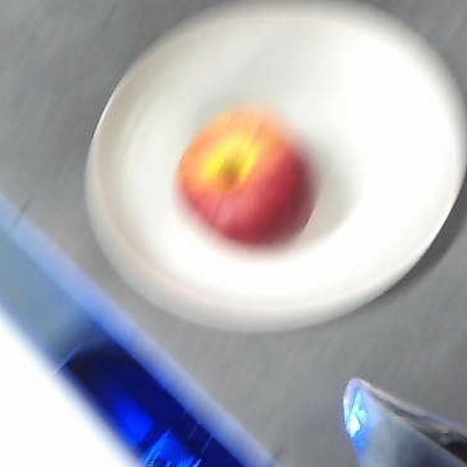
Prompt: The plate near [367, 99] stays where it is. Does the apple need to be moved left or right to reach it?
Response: Right

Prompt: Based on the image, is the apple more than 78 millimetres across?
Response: No

